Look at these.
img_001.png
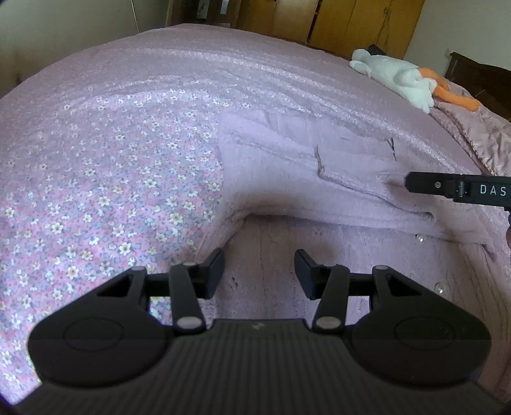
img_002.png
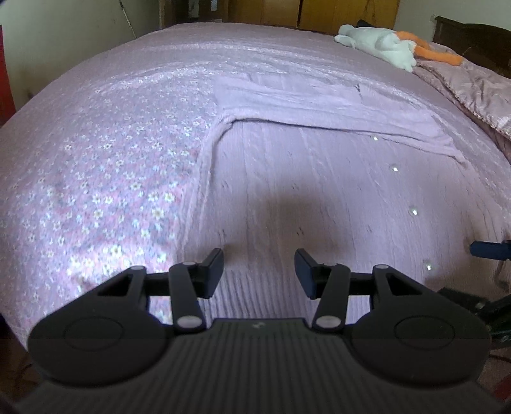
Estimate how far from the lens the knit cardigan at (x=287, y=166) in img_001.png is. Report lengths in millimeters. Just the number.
239
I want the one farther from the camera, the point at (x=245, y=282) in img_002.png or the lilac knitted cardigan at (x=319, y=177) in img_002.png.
lilac knitted cardigan at (x=319, y=177) in img_002.png
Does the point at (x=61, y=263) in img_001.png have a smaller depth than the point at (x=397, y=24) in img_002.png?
yep
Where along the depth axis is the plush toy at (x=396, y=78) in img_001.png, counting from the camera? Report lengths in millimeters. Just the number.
878
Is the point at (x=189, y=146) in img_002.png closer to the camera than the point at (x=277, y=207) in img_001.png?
nope
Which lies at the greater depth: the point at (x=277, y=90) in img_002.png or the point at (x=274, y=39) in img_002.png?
point at (x=274, y=39) in img_002.png
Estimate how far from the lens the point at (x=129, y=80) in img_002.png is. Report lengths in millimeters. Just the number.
397
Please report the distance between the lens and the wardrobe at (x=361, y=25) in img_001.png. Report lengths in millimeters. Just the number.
1989
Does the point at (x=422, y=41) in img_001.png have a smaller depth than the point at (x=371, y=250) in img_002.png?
nope
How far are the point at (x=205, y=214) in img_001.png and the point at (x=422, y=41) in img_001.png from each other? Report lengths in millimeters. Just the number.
3086
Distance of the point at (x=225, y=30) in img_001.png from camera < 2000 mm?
yep
